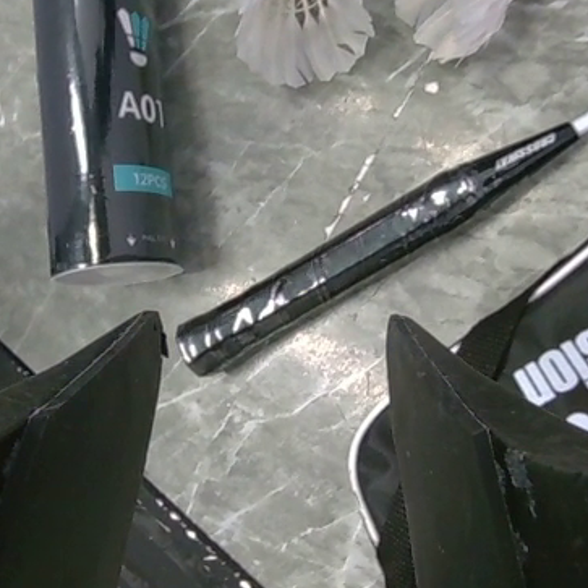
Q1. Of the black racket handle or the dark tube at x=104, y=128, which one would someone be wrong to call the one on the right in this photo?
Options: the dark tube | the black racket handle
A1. the dark tube

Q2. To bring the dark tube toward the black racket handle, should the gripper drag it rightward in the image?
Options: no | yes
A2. yes

